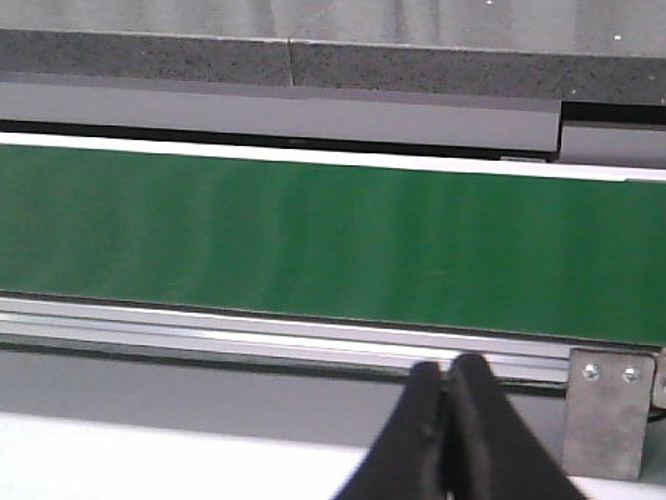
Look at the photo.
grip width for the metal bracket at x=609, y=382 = 33 mm
